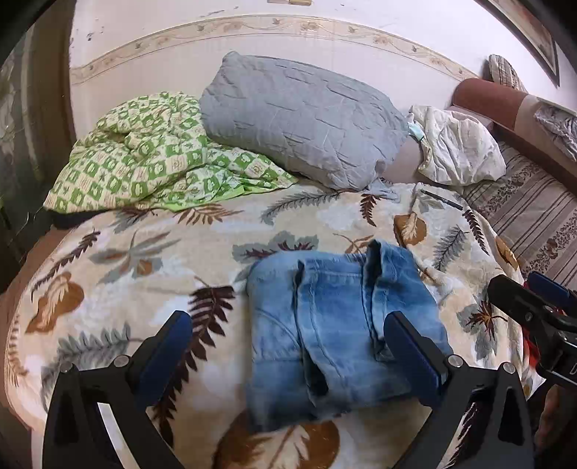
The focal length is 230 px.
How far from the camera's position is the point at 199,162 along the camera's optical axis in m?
0.491

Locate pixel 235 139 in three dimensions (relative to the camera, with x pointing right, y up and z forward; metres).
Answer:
(-0.136, 0.249, 0.542)

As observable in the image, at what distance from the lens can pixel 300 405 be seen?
134mm

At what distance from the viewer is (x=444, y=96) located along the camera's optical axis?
29.97 inches

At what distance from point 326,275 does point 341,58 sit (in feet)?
2.996

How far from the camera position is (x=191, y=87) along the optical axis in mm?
734

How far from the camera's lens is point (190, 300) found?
0.276 m

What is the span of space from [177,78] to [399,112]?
86.2cm

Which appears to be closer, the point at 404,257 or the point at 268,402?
the point at 268,402

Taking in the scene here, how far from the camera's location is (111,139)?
48.3cm

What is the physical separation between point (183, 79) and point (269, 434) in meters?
1.089

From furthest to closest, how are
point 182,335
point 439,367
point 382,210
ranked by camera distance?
point 382,210
point 182,335
point 439,367

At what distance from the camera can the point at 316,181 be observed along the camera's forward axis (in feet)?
1.964

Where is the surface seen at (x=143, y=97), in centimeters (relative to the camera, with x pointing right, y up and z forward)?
(-47.1, 45.8, 52.8)

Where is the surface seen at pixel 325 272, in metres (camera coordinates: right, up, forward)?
(0.039, -0.039, 0.232)

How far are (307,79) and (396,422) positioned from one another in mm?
757

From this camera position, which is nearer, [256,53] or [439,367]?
[439,367]

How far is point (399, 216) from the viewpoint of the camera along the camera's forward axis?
0.492 m

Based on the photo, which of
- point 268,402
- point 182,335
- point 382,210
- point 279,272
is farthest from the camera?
point 382,210

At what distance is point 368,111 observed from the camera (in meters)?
0.537

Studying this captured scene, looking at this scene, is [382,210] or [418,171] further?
[418,171]

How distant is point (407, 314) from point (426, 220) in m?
0.375

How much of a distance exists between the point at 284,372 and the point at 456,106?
1264mm
